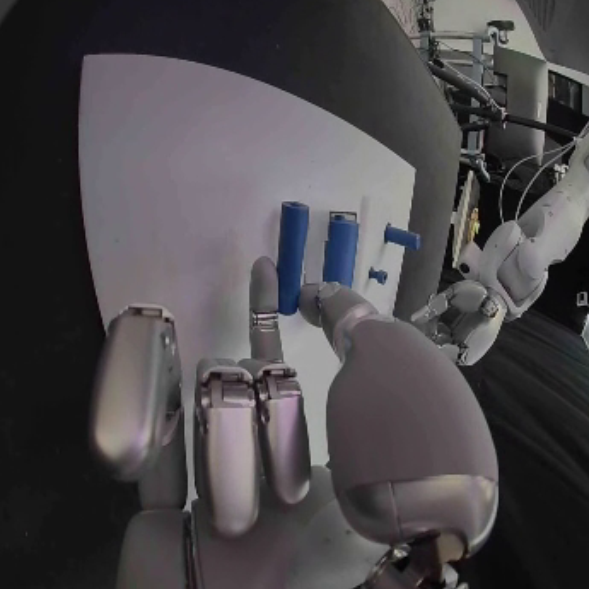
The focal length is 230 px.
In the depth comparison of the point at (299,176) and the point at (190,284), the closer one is the point at (190,284).
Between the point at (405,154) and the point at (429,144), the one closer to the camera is the point at (405,154).
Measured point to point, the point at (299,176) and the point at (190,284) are 10 cm apart.
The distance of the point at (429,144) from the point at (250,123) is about 38 cm.
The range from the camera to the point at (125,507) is 11 cm.
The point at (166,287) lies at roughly 12 cm from the camera.
